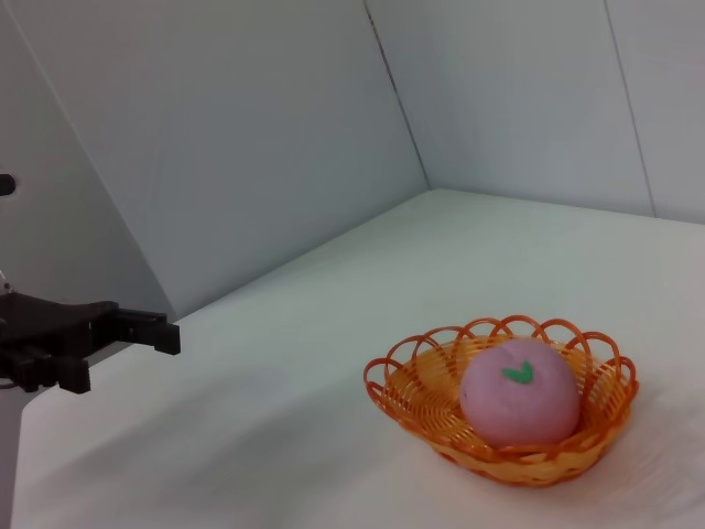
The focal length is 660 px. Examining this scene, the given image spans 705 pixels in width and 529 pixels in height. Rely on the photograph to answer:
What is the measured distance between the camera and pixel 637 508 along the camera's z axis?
0.329m

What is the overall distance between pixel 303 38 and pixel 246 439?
0.537 metres

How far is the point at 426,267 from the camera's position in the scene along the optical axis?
0.703 m

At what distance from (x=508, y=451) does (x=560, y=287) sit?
24.9 cm

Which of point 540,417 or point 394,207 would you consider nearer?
point 540,417

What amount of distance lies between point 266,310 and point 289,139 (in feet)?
0.786

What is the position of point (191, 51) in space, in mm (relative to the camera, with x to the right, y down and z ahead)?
(-201, -257, 803)

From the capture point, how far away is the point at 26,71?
857 mm

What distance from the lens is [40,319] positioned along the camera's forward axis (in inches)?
17.15

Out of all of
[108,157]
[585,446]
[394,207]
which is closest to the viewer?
[585,446]

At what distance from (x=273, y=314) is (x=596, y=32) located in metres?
0.427

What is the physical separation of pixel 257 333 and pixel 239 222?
20.6cm

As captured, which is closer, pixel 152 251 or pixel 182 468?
pixel 182 468

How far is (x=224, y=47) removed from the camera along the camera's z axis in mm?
817

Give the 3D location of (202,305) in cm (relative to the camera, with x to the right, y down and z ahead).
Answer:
(-20.5, 5.2, 87.0)

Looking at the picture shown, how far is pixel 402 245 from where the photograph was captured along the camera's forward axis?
2.593 feet

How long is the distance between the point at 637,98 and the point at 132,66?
21.64 inches

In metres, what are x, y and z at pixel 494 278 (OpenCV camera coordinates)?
(0.125, 0.011, 0.619)

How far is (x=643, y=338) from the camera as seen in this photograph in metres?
0.452

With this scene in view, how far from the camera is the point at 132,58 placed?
0.782 meters

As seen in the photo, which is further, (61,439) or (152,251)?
(152,251)

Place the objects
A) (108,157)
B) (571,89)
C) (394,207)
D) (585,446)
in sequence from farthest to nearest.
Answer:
(394,207), (108,157), (571,89), (585,446)

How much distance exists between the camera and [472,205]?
82.5cm
